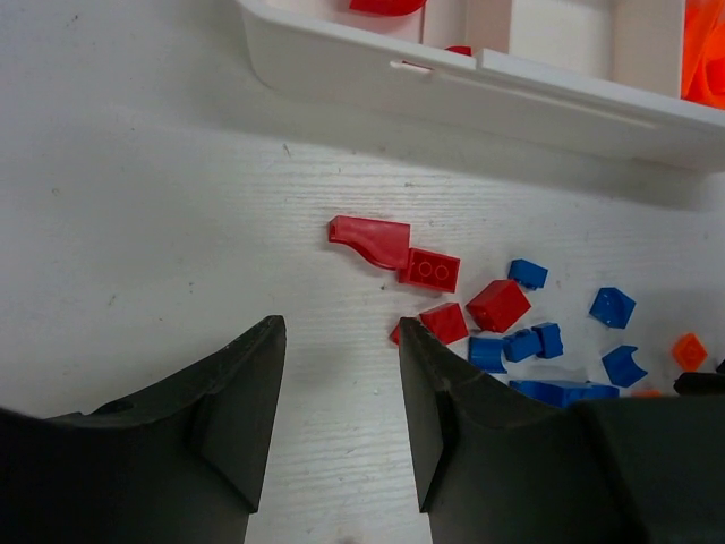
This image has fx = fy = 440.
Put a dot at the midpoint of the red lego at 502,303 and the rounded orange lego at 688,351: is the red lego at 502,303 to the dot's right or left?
left
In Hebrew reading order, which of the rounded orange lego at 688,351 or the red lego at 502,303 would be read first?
the rounded orange lego
